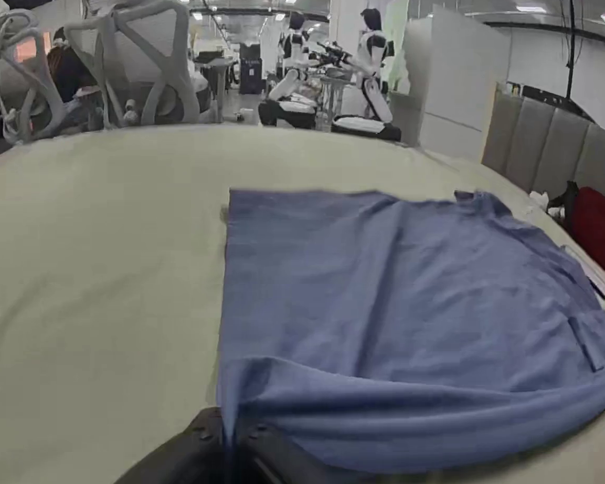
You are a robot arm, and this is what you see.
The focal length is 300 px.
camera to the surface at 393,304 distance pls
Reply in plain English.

Approximately 0.264 m.

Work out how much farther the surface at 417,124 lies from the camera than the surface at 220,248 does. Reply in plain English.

My estimate is 2.776 m.

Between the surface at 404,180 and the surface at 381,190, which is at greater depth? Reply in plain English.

It would be the surface at 404,180.

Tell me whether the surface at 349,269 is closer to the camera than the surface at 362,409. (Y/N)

N

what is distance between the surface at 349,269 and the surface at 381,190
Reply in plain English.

It comes to 0.296 m.

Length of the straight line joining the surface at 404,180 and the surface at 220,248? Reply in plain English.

Just about 0.495 m.

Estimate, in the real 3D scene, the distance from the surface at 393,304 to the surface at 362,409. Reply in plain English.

Roughly 0.153 m.

